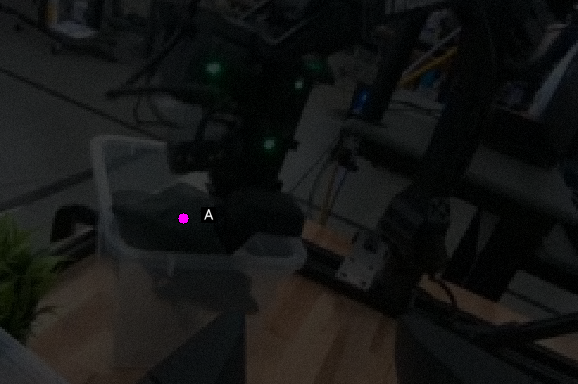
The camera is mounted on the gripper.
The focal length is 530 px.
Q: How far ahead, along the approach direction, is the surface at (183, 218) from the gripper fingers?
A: About 36 centimeters, forward only.
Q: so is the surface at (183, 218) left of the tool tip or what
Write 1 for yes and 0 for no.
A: 1
